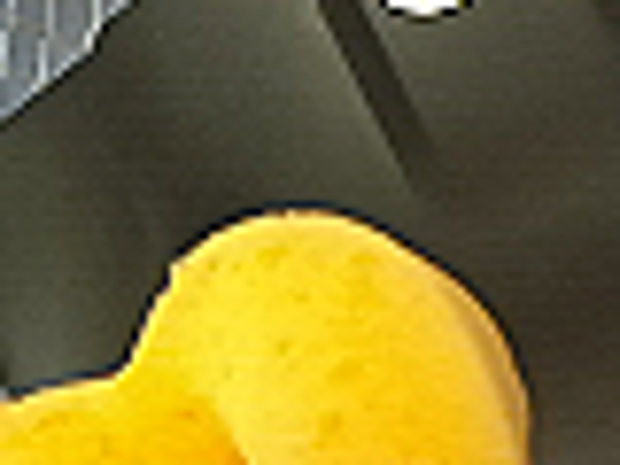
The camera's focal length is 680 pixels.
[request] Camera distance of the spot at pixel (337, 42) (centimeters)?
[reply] ~26.8 centimeters
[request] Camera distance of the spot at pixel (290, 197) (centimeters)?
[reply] ~28.9 centimeters
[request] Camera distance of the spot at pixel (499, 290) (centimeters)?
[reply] ~26.0 centimeters
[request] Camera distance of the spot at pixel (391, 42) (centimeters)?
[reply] ~25.9 centimeters
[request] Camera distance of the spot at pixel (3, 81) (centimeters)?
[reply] ~67.6 centimeters
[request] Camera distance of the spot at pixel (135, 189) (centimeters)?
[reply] ~32.2 centimeters
